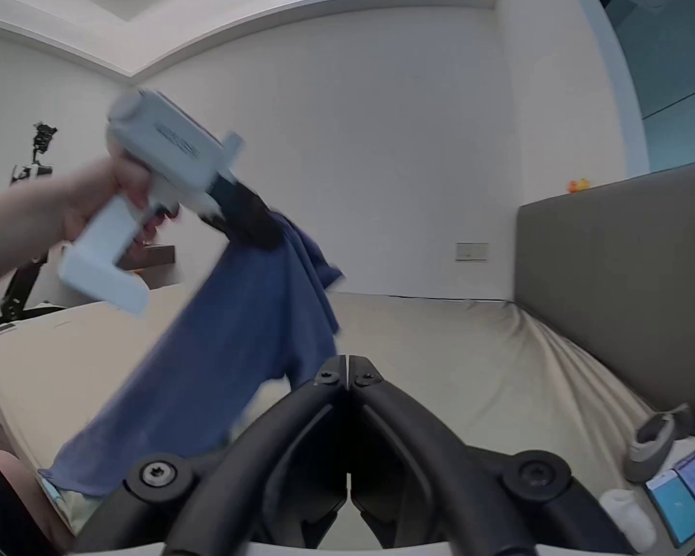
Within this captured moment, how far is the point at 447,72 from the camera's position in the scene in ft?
3.982

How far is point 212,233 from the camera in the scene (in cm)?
170.0

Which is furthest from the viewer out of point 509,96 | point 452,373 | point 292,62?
point 292,62

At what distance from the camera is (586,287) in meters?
0.615

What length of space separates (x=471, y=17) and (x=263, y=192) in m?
1.798

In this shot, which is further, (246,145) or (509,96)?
(246,145)

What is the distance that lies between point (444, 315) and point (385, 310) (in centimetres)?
27.4

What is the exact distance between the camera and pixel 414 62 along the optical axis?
4.082 feet

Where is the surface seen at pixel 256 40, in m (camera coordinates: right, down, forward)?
(-0.679, -1.701, 1.411)

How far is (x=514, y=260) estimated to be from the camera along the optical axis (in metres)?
1.258

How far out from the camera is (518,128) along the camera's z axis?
116.0cm

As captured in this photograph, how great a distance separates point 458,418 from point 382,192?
3.916ft

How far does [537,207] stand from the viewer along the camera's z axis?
0.948 metres

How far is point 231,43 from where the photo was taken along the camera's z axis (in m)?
1.452

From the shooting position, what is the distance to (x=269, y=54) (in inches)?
55.58

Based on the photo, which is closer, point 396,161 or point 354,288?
point 396,161

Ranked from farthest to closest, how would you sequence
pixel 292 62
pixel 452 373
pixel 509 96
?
1. pixel 292 62
2. pixel 509 96
3. pixel 452 373

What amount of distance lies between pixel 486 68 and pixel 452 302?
1388 mm

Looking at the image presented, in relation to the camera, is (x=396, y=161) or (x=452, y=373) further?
(x=396, y=161)

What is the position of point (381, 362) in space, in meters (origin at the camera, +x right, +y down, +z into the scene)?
(0.095, 0.241, 0.759)

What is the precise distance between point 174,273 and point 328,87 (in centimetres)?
170.3

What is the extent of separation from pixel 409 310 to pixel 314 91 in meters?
1.380

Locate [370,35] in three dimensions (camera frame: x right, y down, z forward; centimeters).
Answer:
(14.5, -150.2, 126.2)
